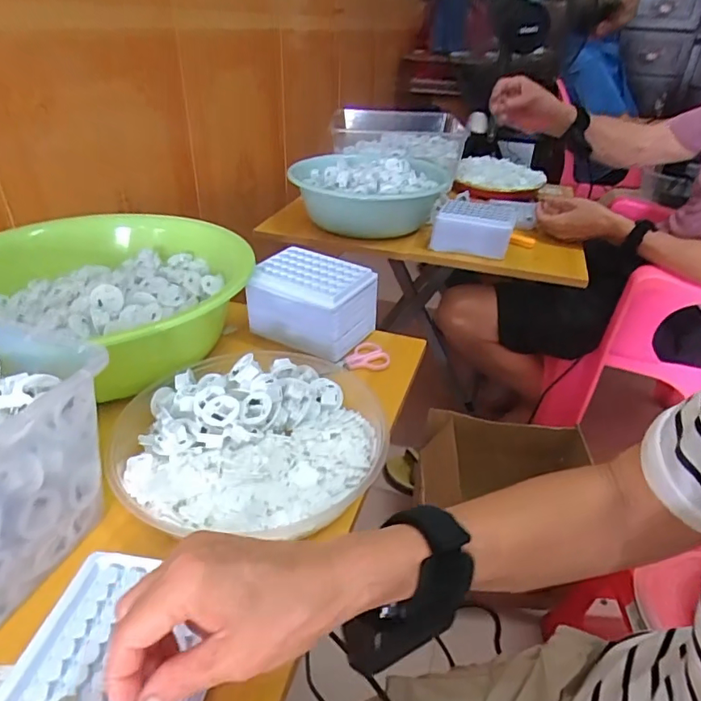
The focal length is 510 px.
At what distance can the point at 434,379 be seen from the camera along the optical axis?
3.844ft

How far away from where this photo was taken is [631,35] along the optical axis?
6.789 ft

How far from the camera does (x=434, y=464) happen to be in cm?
88.3

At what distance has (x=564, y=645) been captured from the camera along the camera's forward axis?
1.237 ft

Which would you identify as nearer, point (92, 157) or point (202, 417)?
point (202, 417)

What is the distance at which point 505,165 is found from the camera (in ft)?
4.075

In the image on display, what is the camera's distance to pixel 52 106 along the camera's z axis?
0.871 m

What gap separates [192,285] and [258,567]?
0.435 metres

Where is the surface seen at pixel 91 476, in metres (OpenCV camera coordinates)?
(-0.192, 0.093, 0.379)

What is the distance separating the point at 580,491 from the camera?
0.321 metres

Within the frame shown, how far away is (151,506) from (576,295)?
81.2cm

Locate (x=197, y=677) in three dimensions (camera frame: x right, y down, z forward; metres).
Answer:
(-0.070, 0.150, 0.235)

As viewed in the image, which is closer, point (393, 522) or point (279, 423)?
point (393, 522)

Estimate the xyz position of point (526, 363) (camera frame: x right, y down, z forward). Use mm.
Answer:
(347, 25, 1011)

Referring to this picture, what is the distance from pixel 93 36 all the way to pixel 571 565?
86.7 cm

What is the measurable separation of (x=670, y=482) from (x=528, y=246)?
2.375ft

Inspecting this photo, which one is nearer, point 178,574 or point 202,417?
point 178,574

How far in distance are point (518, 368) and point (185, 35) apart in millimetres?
842

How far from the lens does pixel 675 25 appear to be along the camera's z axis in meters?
2.178

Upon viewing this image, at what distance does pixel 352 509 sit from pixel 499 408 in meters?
0.883

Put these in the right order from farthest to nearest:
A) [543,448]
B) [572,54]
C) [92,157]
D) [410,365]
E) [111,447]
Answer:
[572,54]
[92,157]
[543,448]
[410,365]
[111,447]

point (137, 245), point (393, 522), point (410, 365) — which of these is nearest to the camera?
point (393, 522)

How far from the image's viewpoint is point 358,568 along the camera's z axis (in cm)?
25.4
